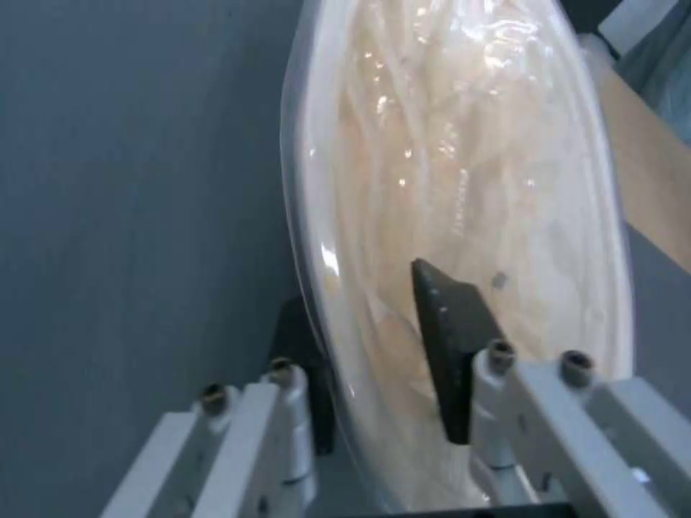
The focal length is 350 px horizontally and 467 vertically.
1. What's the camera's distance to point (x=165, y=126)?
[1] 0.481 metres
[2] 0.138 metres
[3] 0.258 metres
2
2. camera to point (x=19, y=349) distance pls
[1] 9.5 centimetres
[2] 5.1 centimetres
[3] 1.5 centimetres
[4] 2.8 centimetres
1
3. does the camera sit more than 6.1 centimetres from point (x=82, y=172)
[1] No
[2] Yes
2
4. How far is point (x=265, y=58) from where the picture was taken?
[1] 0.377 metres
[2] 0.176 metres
2
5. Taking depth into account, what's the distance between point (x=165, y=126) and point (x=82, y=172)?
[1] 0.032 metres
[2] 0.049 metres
1
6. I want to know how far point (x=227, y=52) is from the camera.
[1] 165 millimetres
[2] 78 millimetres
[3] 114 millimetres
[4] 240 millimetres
1
